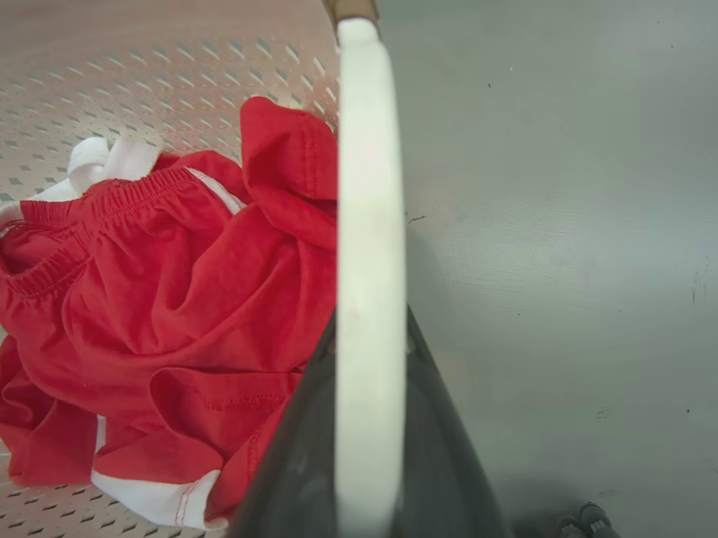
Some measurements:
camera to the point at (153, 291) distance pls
17.3cm
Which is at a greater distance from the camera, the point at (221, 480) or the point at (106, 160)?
the point at (106, 160)
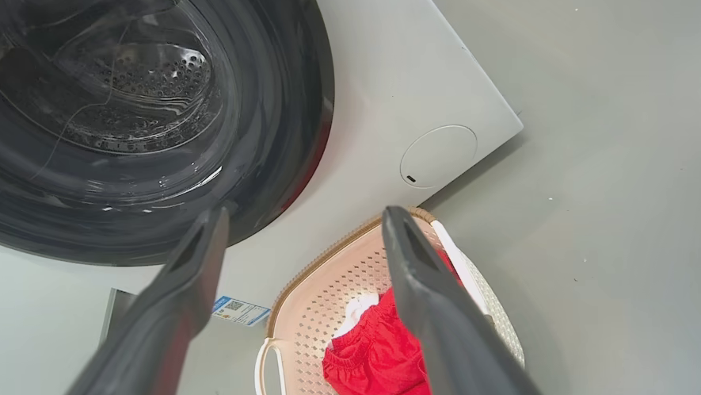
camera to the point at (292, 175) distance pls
45.5cm
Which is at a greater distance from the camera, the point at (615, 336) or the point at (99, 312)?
the point at (99, 312)
